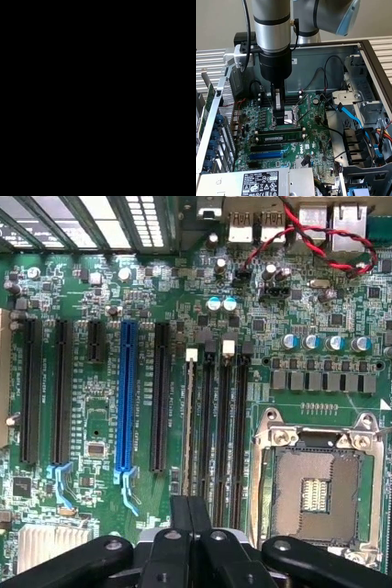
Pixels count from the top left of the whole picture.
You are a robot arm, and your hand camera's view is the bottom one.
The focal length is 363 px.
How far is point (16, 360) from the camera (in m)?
0.231
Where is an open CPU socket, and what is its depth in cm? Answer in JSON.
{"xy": [317, 492], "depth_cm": 21.7}
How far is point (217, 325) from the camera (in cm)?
22.2
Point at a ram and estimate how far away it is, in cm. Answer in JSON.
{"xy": [189, 414], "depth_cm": 21.4}
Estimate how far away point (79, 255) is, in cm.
22.9
